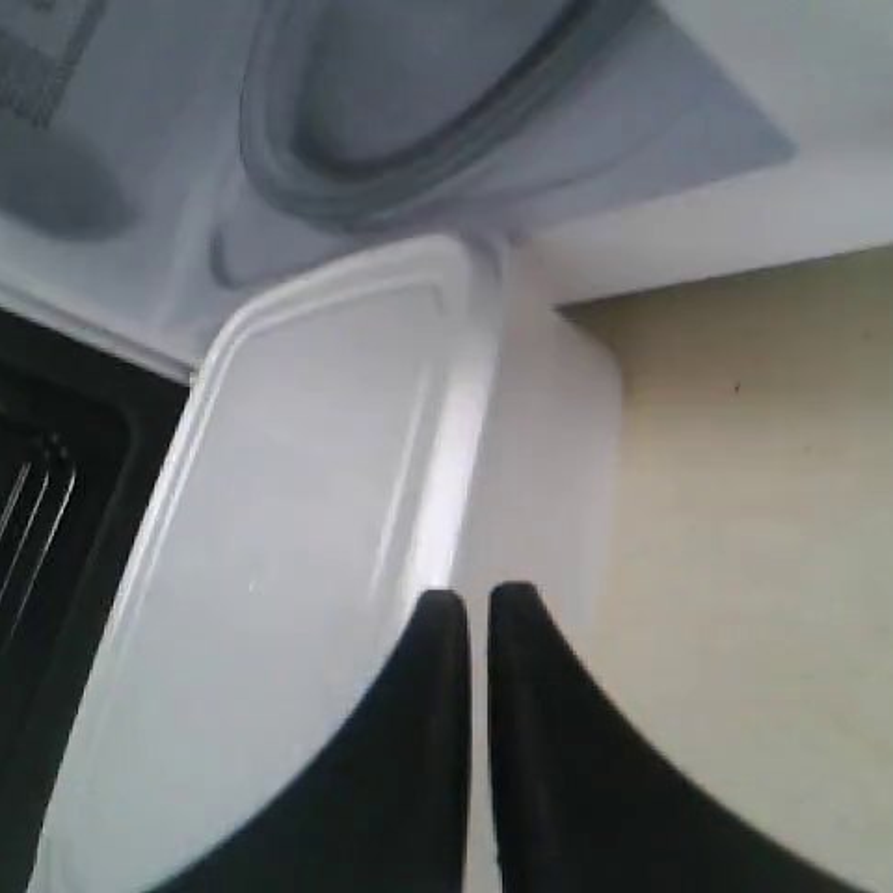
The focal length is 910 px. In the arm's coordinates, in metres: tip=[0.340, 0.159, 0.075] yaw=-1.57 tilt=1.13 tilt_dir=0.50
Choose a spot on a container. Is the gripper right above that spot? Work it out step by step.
Container: at (322, 557)
Spot straight below the gripper: (793, 761)
Error right in the image: about -0.066 m
Error up in the image: about 0.040 m
Image right, in the arm's axes = (cos(yaw), sin(yaw)) = (cos(-1.57), sin(-1.57)) = (0.001, -1.000)
Image up, in the arm's axes = (-sin(yaw), cos(yaw)) = (1.000, 0.001)
Move = error right * image right + error up * image up = -0.066 * (0.001, -1.000) + 0.040 * (1.000, 0.001) = (0.040, 0.066) m
Goal = tip + move = (0.340, 0.159) + (0.040, 0.066) = (0.380, 0.225) m
Length of the move = sqrt(0.040^2 + 0.066^2) = 0.077 m
Lined up (within 0.02 m)? 0.077 >= 0.02, so no
